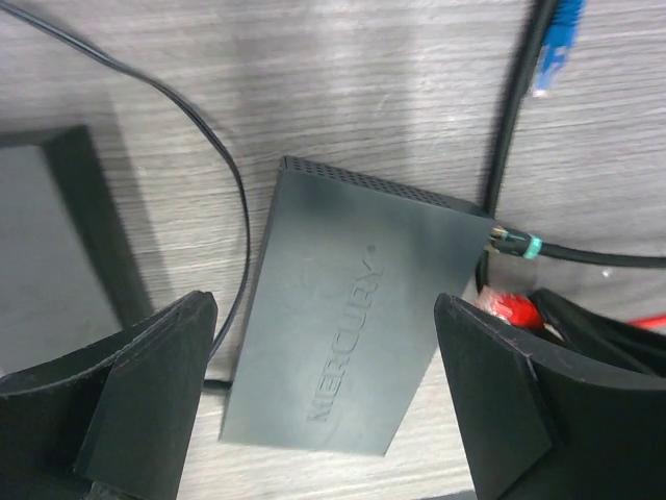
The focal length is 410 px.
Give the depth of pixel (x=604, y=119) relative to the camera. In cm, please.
It's 19.6 cm away.
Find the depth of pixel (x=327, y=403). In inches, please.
The camera is 8.7 in from pixel (x=327, y=403).
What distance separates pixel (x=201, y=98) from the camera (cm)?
Maybe 16.8 cm.
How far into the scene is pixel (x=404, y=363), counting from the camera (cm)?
Roughly 21.4 cm from the viewpoint.
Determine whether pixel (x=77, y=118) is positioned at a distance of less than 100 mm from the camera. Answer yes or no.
no
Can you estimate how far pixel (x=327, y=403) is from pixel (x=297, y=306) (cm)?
I get 6.5 cm.
